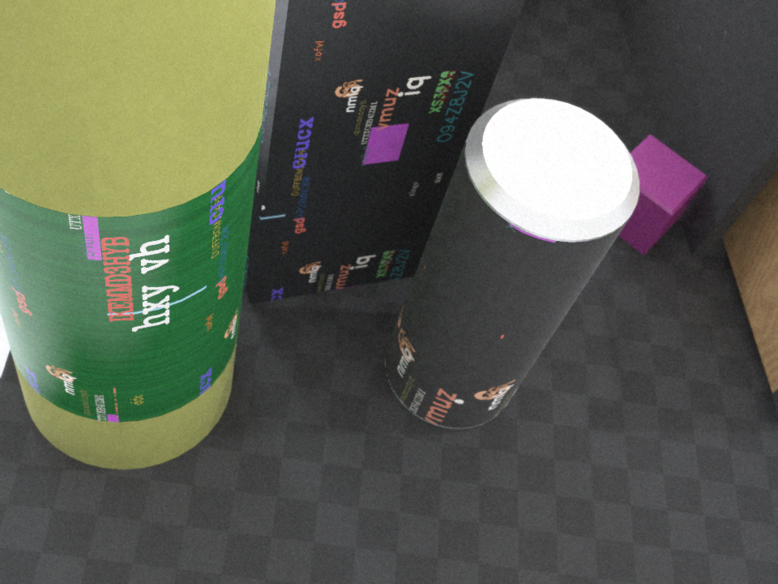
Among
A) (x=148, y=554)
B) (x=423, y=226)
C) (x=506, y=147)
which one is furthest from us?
(x=423, y=226)

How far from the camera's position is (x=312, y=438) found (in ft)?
1.190

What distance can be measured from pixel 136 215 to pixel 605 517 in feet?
0.748

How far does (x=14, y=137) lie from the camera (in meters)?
0.200

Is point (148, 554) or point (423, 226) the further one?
point (423, 226)

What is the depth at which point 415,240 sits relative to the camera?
0.386 meters

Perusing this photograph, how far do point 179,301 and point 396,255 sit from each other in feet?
0.476

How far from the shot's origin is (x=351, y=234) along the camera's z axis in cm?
36.7

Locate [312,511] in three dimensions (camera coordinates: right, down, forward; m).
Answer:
(-0.028, 0.079, 0.347)

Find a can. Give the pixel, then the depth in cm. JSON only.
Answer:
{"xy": [507, 257], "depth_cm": 27.9}

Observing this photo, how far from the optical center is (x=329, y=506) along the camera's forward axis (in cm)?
35.0

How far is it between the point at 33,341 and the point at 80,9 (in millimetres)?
127

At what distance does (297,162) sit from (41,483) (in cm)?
14.2

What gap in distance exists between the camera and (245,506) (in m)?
0.344

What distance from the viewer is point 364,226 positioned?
1.200 feet

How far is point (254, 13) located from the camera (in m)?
0.204

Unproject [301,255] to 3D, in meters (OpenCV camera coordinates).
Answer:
(-0.033, -0.014, 0.369)

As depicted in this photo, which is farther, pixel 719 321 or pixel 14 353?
pixel 719 321
